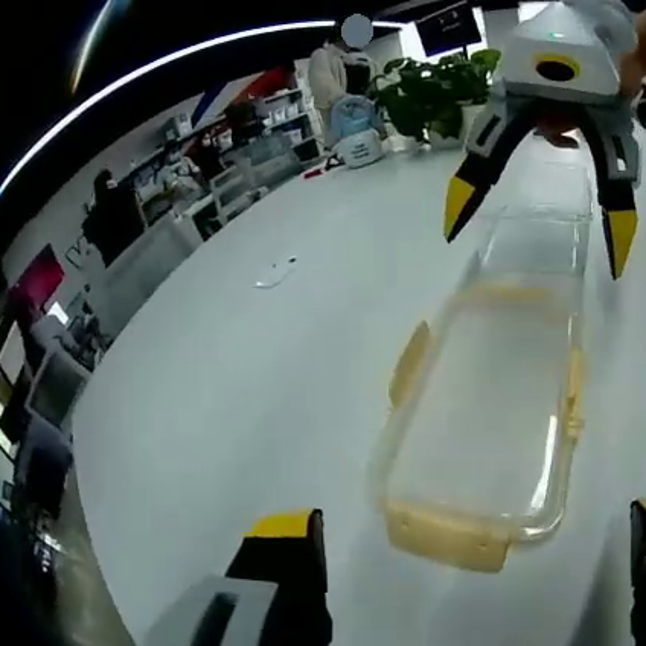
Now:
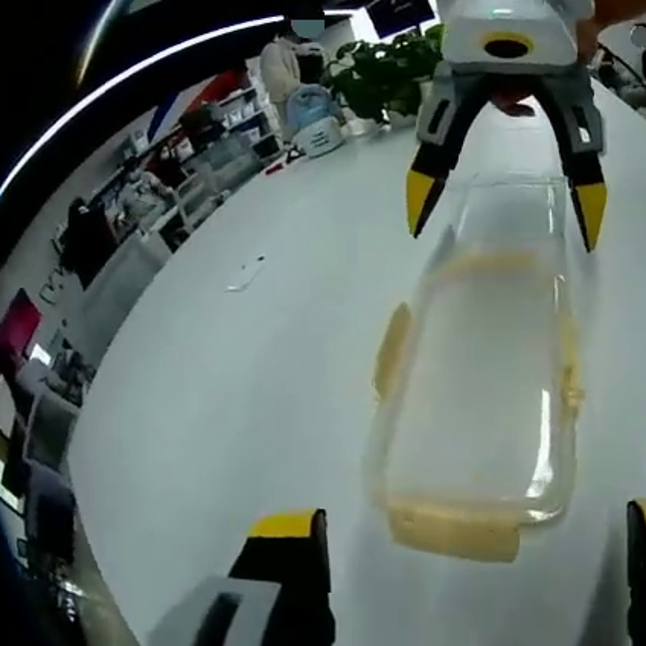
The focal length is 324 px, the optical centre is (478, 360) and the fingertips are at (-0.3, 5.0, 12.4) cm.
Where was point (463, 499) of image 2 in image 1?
[462, 511]
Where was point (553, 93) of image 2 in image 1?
[596, 122]
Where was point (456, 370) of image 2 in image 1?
[469, 389]
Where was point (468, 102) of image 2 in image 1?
[516, 123]
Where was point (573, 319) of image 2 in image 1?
[583, 354]
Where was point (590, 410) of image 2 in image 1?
[596, 437]
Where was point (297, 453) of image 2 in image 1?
[307, 450]
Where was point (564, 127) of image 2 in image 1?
[603, 155]
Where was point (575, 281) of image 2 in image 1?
[591, 317]
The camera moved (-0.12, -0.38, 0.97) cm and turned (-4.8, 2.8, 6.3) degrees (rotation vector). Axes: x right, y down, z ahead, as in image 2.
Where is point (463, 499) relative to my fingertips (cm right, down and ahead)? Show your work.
Match in image 1: (462, 511)
Lens distortion: too large to triangulate
Depth ≈ 15.3 cm
Right of the camera ≈ -0.8 cm
Down from the camera ≈ 7.0 cm
From the fingertips = (right, down, depth) - fingertips = (-0.8, 7.0, 15.3) - (-0.3, 5.0, 12.4) = (-0.5, 2.0, 2.9) cm
Would the fingertips close on that exact spot? no
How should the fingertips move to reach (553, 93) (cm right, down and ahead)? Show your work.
Match in image 1: (596, 122)
Lens distortion: too large to triangulate
Depth ≈ 15.3 cm
Right of the camera ≈ 5.0 cm
Down from the camera ≈ -17.5 cm
From the fingertips = (right, down, depth) - fingertips = (5.0, -17.5, 15.3) - (-0.3, 5.0, 12.4) = (5.3, -22.5, 2.9) cm
Would the fingertips close on that exact spot? no
